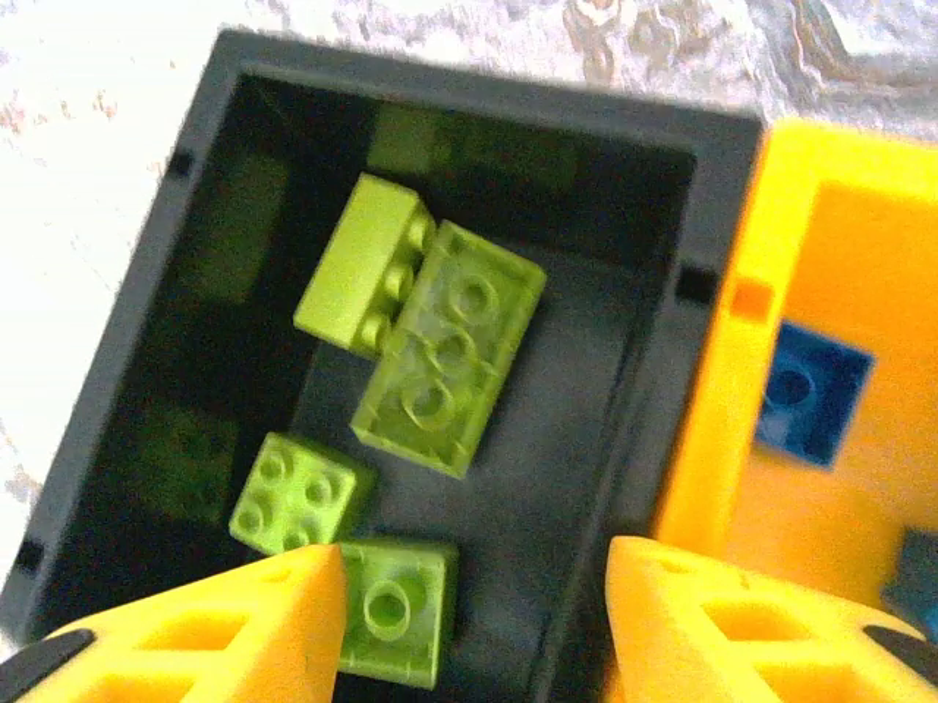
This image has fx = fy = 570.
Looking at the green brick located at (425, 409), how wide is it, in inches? 1.3 inches
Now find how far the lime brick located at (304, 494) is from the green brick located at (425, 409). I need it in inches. 1.7 inches
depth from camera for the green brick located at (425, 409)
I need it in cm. 16.1 centimeters
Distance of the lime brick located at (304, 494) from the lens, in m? 0.165 meters
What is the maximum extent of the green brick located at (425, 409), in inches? 2.5 inches
